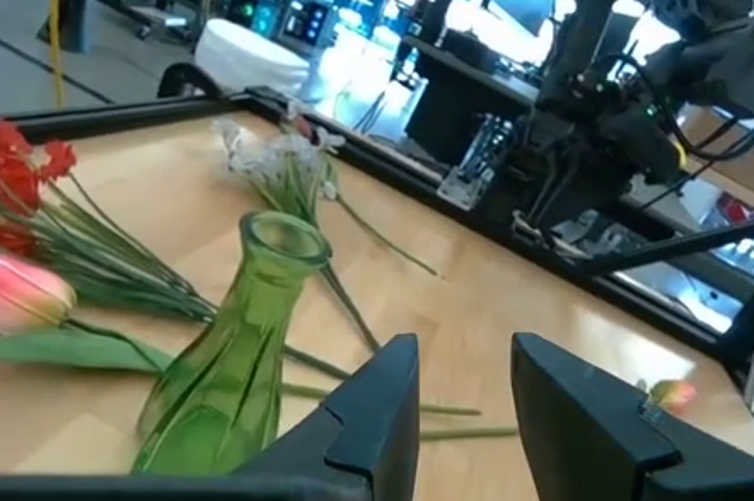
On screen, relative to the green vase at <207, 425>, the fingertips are higher.
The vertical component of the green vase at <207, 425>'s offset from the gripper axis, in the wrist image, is 8.3 centimeters down.
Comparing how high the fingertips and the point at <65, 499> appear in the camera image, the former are higher.
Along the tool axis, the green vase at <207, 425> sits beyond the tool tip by 9.6 centimeters.
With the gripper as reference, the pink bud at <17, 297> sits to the left.
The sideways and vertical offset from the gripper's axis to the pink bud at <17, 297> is 19.1 centimeters left and 4.2 centimeters down.
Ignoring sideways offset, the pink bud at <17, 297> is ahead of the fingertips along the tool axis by 13.5 centimeters.
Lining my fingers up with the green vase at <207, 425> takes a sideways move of 9.5 centimeters left.
